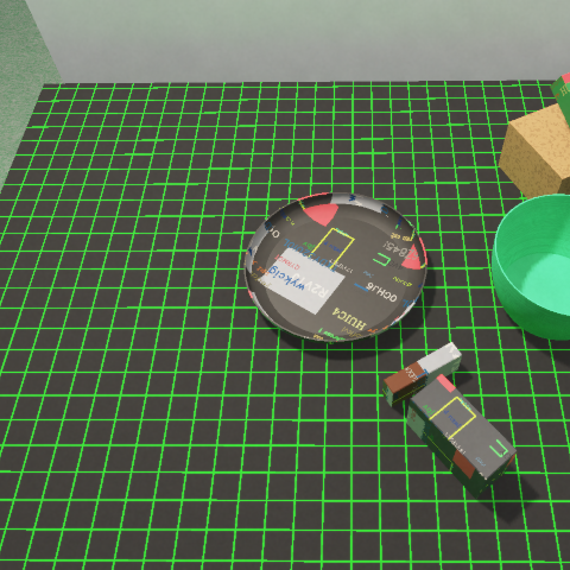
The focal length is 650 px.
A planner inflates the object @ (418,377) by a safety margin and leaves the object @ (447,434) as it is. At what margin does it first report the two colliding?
1.4 cm
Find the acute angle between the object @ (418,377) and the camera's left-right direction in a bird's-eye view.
27°
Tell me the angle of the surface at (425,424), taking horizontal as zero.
89°
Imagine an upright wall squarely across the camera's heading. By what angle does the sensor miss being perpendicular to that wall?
34°
